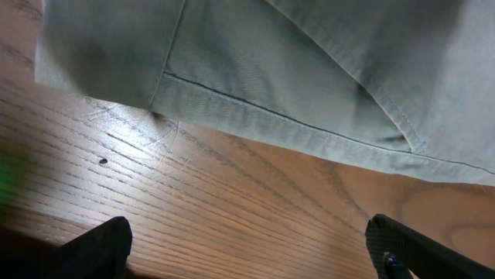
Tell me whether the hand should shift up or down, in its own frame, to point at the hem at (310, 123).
Up
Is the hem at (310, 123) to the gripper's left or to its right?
right
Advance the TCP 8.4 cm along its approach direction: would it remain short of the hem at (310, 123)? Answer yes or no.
No
